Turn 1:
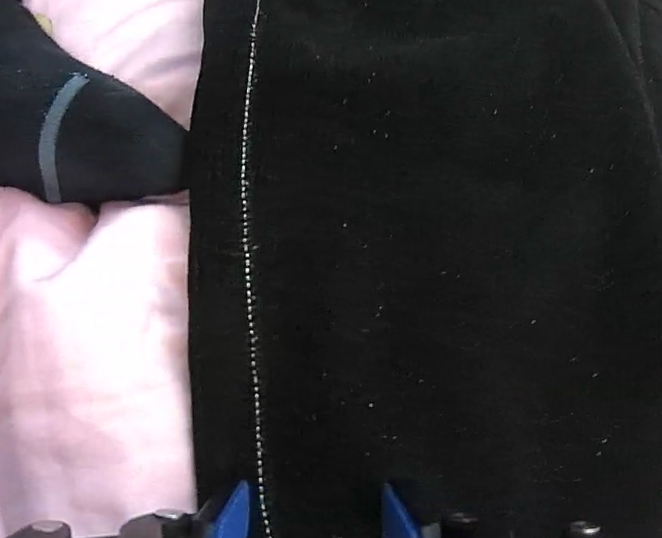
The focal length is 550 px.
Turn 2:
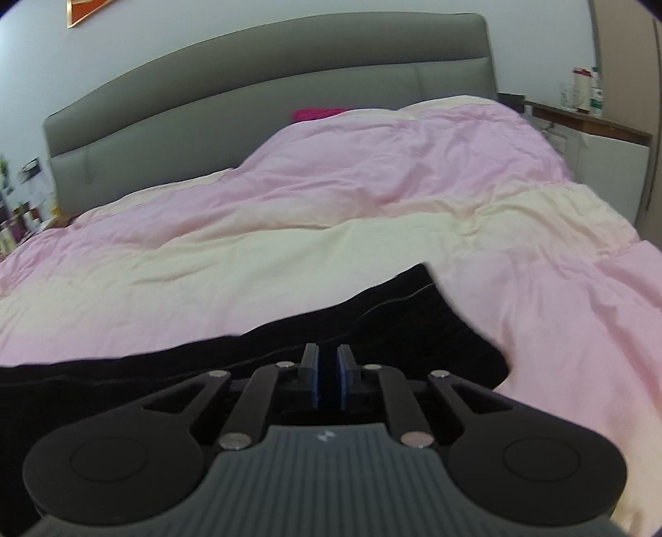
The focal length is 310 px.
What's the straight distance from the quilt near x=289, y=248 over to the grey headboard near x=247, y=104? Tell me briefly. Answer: Approximately 736mm.
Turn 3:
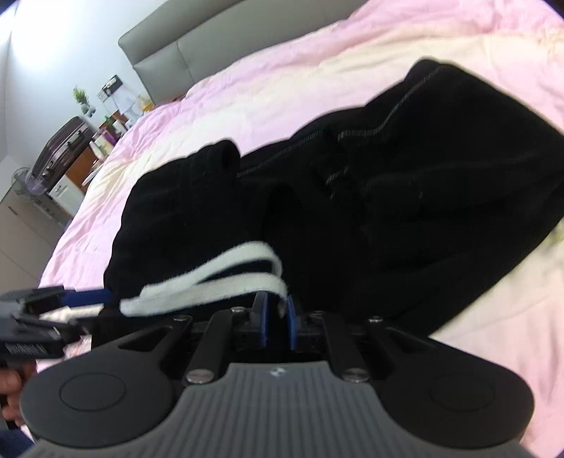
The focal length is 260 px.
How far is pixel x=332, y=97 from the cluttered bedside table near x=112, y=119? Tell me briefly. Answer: Roughly 1788mm in a straight line.
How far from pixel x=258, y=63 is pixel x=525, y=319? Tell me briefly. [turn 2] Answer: Close to 1070mm.
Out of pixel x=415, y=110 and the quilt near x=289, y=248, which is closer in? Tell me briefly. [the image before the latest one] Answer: It's the quilt near x=289, y=248.
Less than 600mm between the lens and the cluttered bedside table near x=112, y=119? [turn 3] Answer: no
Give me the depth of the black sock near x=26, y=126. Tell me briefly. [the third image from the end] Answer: 171mm, roughly.
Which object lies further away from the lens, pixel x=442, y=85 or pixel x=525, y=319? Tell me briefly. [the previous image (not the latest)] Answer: pixel x=442, y=85
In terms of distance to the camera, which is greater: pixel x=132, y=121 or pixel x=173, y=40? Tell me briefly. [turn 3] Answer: That would be pixel x=132, y=121.
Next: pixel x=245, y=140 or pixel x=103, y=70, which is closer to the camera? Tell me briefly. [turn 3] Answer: Going with pixel x=245, y=140.
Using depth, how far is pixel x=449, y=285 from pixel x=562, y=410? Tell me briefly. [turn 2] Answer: Approximately 184mm.
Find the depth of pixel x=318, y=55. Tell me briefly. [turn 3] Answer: I'd say 472mm.
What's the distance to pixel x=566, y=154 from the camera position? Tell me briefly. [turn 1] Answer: Depth: 211mm.
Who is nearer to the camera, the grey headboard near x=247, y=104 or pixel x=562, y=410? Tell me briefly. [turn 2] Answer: Pretty sure it's pixel x=562, y=410.
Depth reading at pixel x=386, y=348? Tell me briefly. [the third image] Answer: Depth: 69mm.
